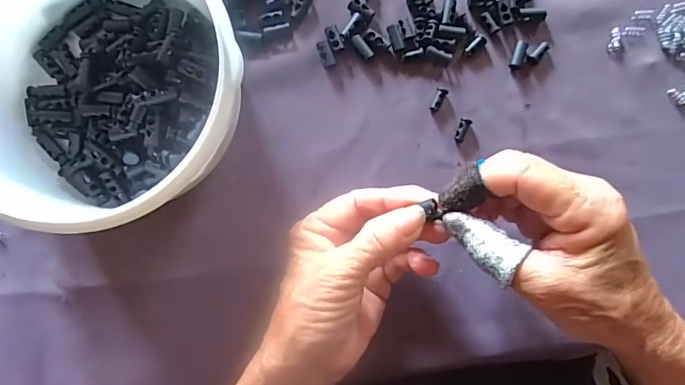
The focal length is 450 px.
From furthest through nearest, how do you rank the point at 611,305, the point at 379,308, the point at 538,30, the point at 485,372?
1. the point at 485,372
2. the point at 538,30
3. the point at 379,308
4. the point at 611,305

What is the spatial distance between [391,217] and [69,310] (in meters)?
0.222

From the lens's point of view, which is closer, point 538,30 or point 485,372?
point 538,30

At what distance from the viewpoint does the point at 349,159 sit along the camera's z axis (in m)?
0.303

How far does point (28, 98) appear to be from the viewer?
29.2 centimetres

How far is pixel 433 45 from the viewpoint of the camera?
29.7 cm

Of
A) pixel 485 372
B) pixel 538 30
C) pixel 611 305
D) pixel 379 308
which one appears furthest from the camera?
pixel 485 372

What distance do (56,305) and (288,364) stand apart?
6.70 inches

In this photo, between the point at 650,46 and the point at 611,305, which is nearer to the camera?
the point at 611,305

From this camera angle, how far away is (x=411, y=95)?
0.994 feet

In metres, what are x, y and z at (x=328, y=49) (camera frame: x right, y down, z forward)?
(-0.009, -0.097, 0.296)

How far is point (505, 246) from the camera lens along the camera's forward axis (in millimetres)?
219

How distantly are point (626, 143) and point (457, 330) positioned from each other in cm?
17.1

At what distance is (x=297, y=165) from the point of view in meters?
0.301

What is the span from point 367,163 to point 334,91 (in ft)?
0.178

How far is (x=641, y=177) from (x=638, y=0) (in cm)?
12.3

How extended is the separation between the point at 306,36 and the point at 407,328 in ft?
0.686

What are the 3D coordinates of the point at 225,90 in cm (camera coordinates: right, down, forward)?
(-6.1, -5.3, 23.2)

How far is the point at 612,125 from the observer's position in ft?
0.983

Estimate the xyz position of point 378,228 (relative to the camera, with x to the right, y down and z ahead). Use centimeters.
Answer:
(1.9, 1.8, 23.0)

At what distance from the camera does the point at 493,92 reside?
303 mm

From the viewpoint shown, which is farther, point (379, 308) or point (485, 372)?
point (485, 372)

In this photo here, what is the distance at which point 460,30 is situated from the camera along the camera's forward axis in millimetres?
294
